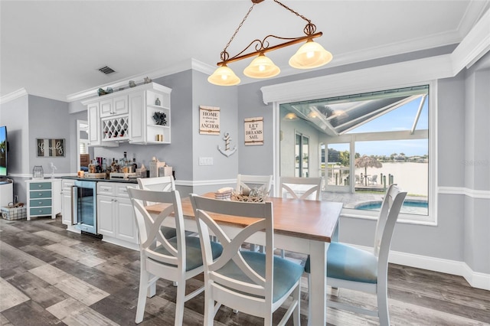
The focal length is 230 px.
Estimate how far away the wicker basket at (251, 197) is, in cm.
166.1
